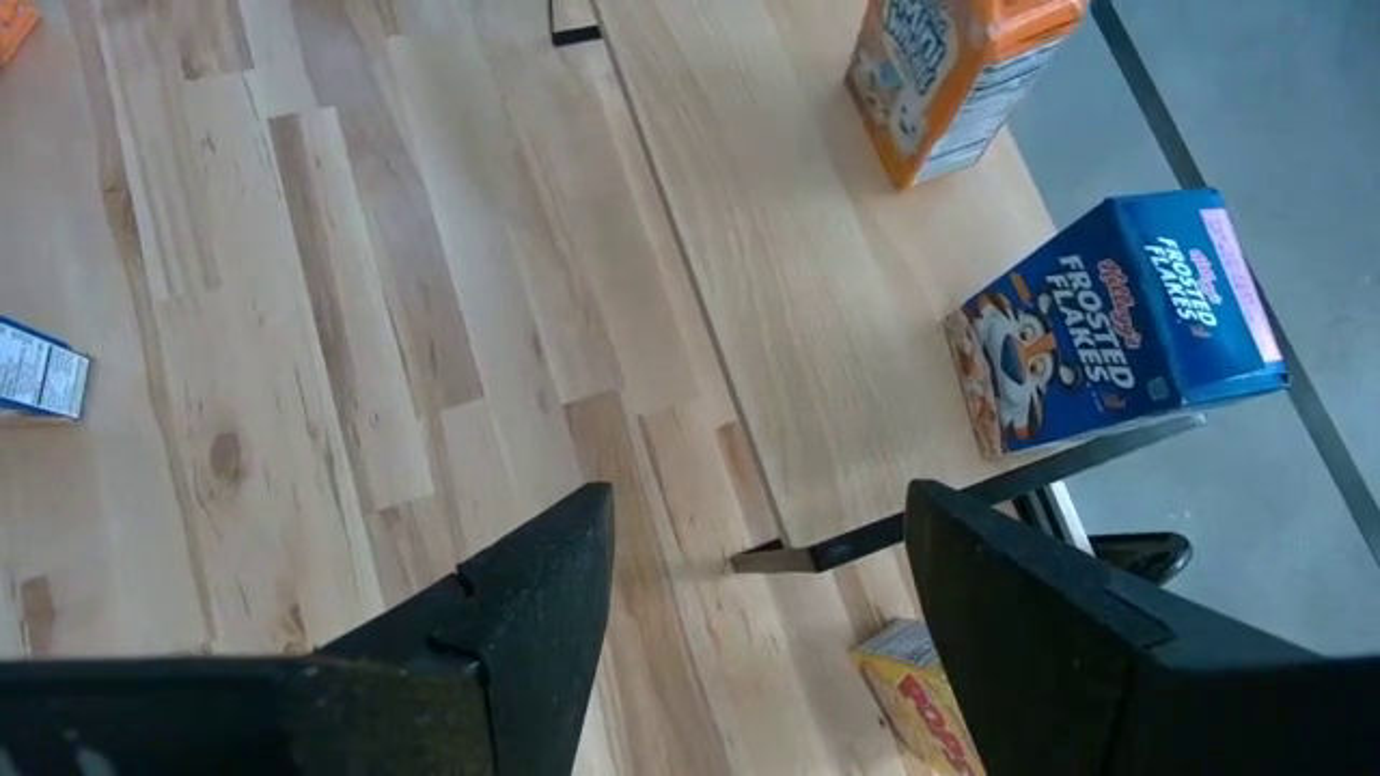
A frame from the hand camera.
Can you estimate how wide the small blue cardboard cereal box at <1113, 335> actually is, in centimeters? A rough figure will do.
about 7 centimeters
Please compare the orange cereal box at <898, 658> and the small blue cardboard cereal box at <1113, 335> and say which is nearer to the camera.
the small blue cardboard cereal box
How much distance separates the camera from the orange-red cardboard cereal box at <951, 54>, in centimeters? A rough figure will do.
about 28 centimeters
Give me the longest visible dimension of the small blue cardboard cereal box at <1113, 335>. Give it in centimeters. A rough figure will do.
about 12 centimeters
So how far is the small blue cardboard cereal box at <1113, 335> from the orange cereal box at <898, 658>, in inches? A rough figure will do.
about 9 inches
